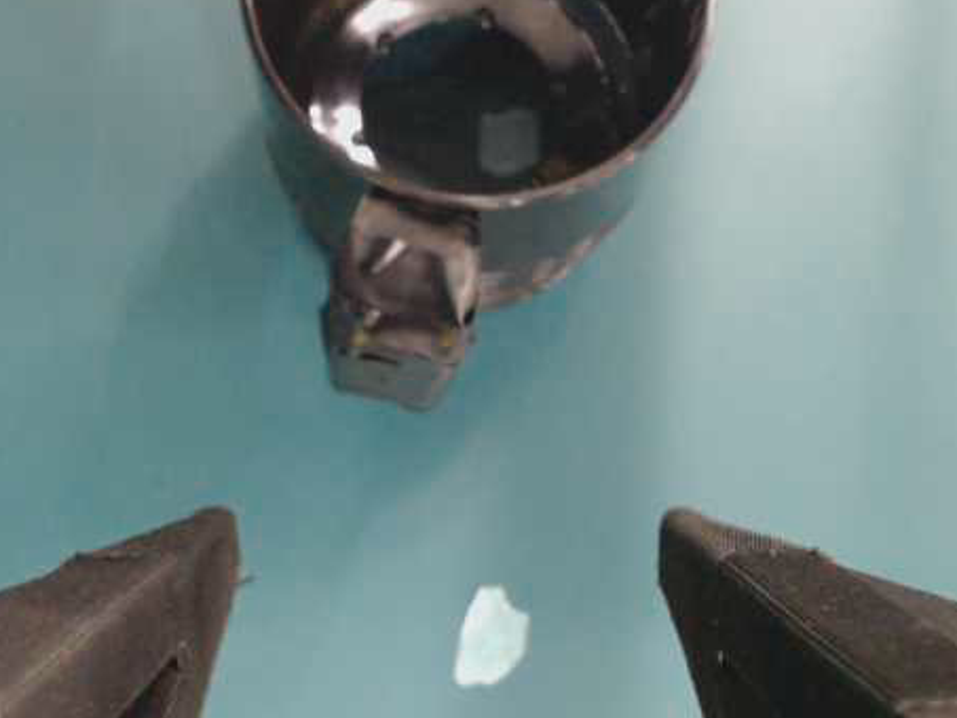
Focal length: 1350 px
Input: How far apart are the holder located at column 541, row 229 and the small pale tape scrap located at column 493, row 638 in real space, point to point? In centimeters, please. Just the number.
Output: 8.0
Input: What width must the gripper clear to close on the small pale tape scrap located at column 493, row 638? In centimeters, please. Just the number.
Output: 1.3
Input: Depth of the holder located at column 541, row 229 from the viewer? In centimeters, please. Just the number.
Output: 20.0
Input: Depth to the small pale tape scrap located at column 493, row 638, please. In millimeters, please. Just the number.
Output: 244
